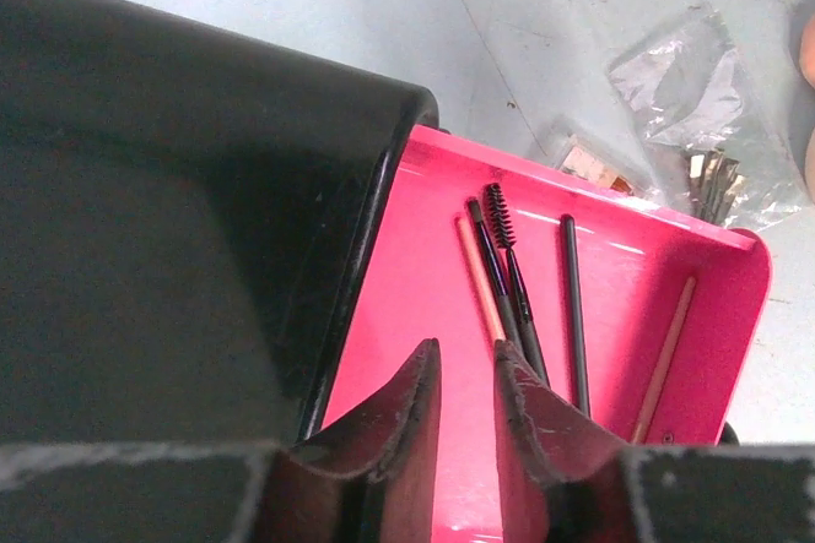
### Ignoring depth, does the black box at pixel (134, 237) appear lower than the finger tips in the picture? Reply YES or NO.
NO

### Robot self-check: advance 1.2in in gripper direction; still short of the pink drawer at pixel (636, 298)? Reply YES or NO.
YES

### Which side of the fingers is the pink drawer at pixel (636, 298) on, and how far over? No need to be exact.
right: 7cm

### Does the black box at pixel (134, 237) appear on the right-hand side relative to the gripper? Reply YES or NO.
NO

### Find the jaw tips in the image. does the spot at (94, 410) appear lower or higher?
lower

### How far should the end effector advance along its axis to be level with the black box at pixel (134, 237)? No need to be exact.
3cm

